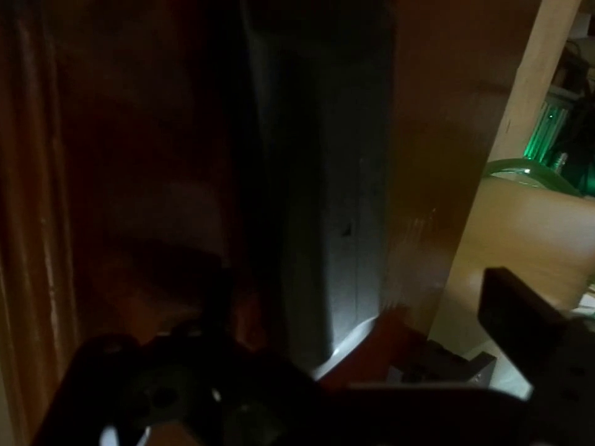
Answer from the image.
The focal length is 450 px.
- how far away is point (249, 54) from the camera in this shot
- About 4.5 in
- Give the depth of the glossy reddish-brown wooden bench at (444, 124) relative to the camera.
- About 9.0 in
- Which is closer to the camera if you compare the counter at (528, 227) and the black remote control at (333, 192)?
- The black remote control
- need distance point (246, 340) to the glossy reddish-brown wooden bench at (444, 124)
- About 5.6 in
- Tell me the distance from the camera to point (246, 340).
- About 7.0 in
- please estimate depth for point (496, 190)
- About 18.7 in
- Depth to point (104, 189), please.
- About 4.4 in
- How far back from the lens is point (120, 126)?
- About 4.2 in
